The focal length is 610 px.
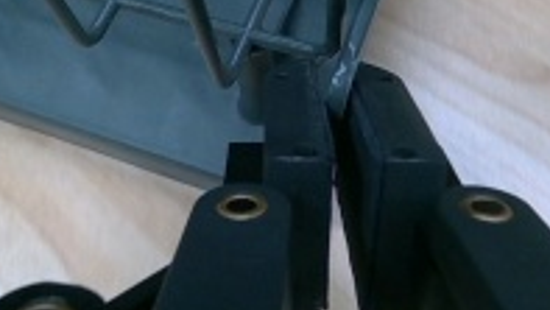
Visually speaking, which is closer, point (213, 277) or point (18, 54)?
point (213, 277)

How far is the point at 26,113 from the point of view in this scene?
0.136 meters

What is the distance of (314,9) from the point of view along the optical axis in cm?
12.7

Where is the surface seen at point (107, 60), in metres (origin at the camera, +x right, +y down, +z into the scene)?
(-0.038, -0.022, 0.137)

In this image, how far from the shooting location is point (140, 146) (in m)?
0.126

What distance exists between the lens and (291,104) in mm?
91

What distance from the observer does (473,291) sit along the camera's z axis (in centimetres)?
6.3

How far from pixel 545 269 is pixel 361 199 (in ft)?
0.087

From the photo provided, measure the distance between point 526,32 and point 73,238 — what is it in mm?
126

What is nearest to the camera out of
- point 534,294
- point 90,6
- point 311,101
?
point 534,294

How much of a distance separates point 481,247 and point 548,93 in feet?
0.331

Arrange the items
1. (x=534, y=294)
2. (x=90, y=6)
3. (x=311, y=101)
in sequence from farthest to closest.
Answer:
(x=90, y=6)
(x=311, y=101)
(x=534, y=294)

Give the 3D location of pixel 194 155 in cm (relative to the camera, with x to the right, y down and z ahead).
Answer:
(-1.6, 0.0, 12.4)

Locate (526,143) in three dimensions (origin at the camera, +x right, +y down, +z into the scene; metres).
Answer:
(0.061, -0.003, 0.147)

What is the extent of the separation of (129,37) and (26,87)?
0.026 meters

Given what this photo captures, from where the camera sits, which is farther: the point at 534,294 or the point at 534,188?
the point at 534,188

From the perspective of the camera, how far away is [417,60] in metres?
0.157

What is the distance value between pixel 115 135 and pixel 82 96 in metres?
0.014

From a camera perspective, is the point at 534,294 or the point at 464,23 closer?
the point at 534,294

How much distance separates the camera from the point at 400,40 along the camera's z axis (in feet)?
0.523

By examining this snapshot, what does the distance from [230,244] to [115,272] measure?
84 millimetres

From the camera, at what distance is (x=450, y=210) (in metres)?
0.072

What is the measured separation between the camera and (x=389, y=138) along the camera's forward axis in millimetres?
80
